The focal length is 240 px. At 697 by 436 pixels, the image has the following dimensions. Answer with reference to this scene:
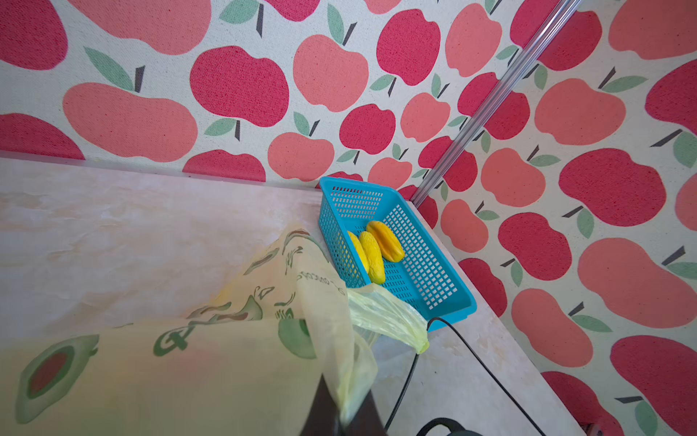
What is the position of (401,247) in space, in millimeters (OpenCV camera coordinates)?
(144, 78, 610)

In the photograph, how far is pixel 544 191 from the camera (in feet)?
2.164

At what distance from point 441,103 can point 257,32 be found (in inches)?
20.75

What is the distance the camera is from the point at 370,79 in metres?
0.586

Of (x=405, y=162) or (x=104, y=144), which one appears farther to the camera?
(x=405, y=162)

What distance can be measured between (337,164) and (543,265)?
617 millimetres

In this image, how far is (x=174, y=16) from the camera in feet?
1.241

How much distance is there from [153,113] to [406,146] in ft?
2.129

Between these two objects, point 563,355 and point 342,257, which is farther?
point 563,355

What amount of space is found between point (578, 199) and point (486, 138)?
11.53 inches

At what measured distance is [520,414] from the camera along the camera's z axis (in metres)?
0.488

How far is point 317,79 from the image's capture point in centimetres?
53.5

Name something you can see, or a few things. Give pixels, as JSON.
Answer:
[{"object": "opened plastic bag", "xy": [225, 359]}]

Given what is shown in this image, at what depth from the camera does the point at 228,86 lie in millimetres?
472

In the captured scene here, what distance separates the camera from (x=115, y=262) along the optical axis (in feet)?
1.125

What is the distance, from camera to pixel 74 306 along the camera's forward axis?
29.1cm

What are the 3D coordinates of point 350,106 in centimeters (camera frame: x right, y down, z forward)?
(1.6, -25.1, 61.2)

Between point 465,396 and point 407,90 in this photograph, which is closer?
point 465,396
